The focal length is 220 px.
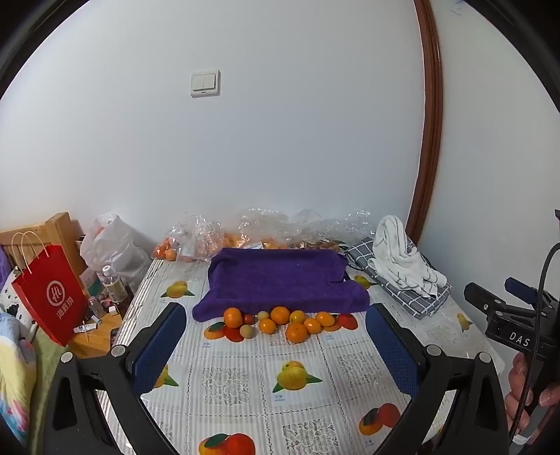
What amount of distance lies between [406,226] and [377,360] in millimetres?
645

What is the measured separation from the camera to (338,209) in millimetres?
725

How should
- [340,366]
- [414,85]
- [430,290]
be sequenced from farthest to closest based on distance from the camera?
[414,85]
[430,290]
[340,366]

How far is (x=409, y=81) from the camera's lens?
50.0 centimetres

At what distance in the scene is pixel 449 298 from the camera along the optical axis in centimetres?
48.7

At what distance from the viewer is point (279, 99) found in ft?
1.752

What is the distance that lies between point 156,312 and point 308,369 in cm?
34.5

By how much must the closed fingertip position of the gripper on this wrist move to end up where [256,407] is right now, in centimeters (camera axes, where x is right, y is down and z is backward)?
(-3.1, 22.3, -13.2)

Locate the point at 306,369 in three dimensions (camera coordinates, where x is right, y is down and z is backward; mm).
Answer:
(53, 225, -333)

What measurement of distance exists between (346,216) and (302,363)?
489 millimetres

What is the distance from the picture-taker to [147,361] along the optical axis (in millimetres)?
65

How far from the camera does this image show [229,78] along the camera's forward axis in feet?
1.592

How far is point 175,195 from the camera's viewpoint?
25.22 inches

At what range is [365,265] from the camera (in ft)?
1.908

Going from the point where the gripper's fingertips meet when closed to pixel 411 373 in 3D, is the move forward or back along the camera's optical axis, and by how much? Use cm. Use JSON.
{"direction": "back", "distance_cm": 7.0}

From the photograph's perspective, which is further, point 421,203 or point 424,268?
point 421,203

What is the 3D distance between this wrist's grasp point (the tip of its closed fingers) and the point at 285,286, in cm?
40.6

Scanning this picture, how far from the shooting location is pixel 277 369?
331 millimetres

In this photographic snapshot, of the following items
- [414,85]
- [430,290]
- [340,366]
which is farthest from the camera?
[414,85]

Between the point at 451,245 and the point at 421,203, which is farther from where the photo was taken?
the point at 421,203

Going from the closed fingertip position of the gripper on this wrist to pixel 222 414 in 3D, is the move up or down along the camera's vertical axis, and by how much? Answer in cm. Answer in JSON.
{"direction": "down", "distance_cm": 23.0}

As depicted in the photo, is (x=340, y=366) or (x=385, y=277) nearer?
(x=340, y=366)

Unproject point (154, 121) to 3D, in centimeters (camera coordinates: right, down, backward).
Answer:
(-38.3, -37.9, -51.3)

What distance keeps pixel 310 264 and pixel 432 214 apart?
0.539m

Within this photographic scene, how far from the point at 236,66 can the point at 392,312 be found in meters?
0.797

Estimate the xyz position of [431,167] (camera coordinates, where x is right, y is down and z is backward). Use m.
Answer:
(0.588, -0.287, -0.622)

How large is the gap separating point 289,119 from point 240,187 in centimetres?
26.0
